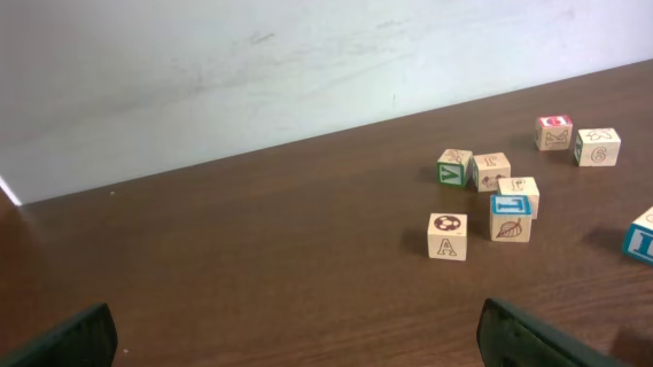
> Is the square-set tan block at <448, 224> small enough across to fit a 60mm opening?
yep
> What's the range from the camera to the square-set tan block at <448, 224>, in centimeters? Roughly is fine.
32cm
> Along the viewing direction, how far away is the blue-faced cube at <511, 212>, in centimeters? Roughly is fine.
31cm
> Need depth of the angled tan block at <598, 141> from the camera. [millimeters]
374mm
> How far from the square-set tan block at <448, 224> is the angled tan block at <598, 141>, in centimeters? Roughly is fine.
20cm
